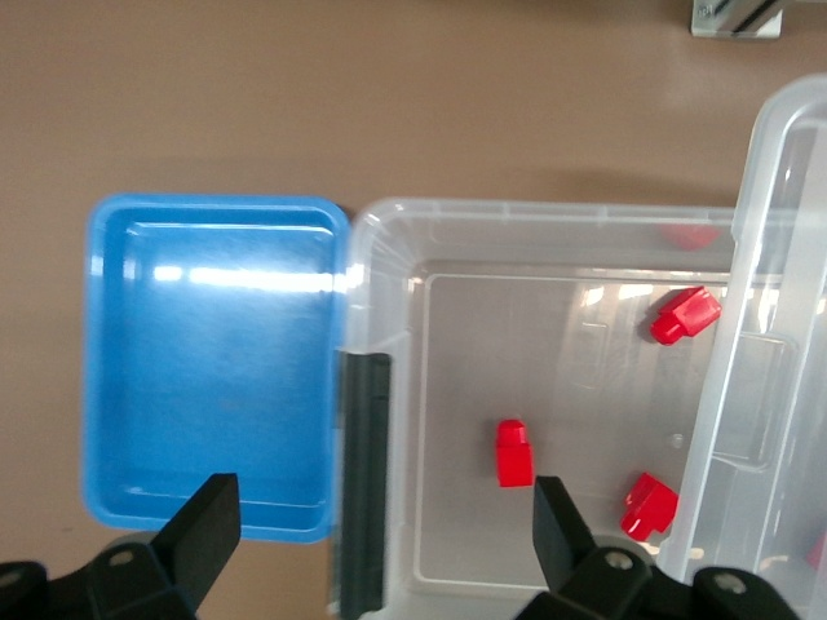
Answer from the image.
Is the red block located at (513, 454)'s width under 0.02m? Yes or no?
No.
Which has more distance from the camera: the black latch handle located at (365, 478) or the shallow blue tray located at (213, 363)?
shallow blue tray
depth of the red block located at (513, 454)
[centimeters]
45.5
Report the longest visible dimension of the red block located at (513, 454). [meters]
0.060
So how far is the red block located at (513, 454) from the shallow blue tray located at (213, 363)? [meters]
0.311
